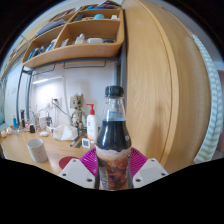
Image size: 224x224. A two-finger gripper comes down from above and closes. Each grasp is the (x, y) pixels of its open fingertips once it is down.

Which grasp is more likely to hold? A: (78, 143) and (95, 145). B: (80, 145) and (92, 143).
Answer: A

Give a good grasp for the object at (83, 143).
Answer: [[78, 144], [95, 144]]

